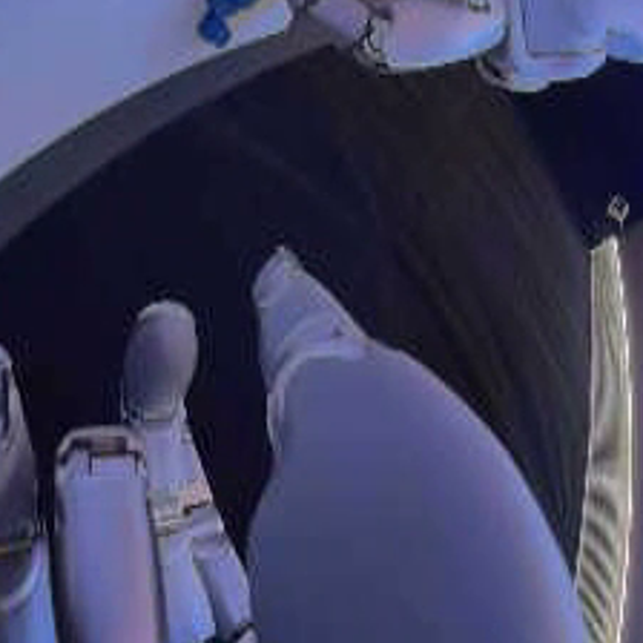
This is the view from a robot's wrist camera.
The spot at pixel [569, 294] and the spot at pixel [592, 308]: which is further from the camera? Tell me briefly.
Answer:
The spot at pixel [592, 308], it's more distant.
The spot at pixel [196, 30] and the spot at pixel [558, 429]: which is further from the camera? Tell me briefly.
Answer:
The spot at pixel [558, 429], it's more distant.
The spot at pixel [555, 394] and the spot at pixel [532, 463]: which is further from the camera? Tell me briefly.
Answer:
The spot at pixel [555, 394], it's more distant.
